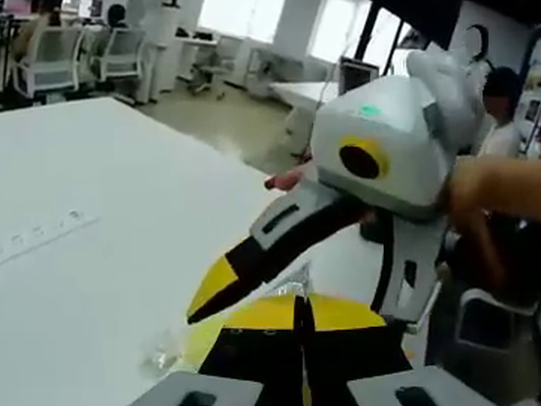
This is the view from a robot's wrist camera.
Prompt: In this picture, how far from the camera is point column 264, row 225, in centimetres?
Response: approx. 19.8 centimetres

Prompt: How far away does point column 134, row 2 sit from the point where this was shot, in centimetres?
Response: approx. 514.4 centimetres

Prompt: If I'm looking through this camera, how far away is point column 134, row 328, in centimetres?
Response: approx. 35.3 centimetres

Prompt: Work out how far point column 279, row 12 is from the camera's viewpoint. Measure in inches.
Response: approx. 173.3 inches

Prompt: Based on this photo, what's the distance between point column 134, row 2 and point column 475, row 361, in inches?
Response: approx. 285.5 inches

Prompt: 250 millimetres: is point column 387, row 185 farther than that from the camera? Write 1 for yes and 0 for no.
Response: 0

